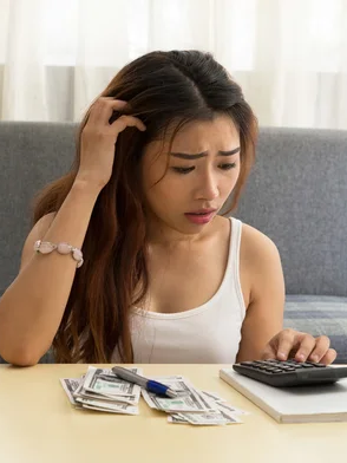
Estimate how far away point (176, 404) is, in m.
1.181
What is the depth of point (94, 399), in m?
1.192
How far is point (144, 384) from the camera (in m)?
1.236
